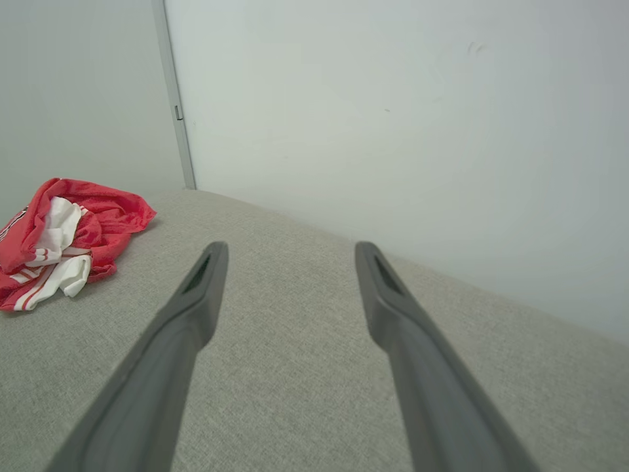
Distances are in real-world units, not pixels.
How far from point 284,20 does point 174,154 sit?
0.447m

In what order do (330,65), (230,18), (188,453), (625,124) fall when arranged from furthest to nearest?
(230,18) → (330,65) → (625,124) → (188,453)

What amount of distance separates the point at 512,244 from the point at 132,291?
515mm

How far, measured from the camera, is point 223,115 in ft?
2.385

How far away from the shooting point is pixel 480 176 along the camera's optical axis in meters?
0.479

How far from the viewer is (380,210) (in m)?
0.593

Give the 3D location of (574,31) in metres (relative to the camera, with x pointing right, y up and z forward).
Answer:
(0.293, 0.231, 0.366)

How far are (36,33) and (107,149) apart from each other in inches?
9.38

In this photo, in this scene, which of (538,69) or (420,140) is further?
(420,140)

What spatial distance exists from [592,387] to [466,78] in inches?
14.93

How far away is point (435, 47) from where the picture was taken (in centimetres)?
44.8

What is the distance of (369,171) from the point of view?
22.67 inches

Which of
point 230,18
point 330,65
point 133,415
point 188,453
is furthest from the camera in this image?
point 230,18

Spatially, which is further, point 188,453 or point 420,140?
point 420,140

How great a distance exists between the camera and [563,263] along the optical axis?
18.23 inches

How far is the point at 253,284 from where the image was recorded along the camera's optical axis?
0.351 m

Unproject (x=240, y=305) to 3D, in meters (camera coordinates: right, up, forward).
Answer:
(-0.075, -0.070, 0.321)

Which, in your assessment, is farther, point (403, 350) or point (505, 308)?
point (505, 308)

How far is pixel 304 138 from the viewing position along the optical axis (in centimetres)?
62.6

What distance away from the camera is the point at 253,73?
2.070ft

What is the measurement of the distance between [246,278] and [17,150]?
0.543 meters

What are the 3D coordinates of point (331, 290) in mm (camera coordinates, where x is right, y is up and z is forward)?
(18, -59, 354)

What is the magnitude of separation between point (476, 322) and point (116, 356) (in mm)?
339
